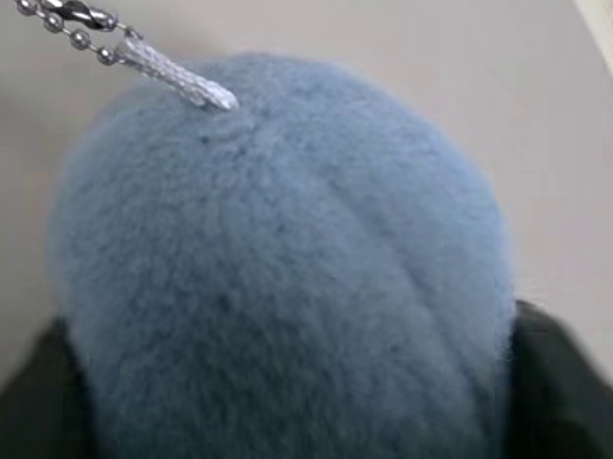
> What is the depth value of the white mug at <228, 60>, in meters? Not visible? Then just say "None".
None
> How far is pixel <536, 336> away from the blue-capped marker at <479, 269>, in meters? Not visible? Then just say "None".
None
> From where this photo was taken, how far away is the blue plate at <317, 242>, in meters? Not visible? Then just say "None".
None
> Pixel <514, 318> is how far from the camera, in meters?
0.083 m
> Looking at this photo, what's the depth of the fluffy blue ball at <284, 355>, in meters? Not visible? Then just say "None".
0.065 m
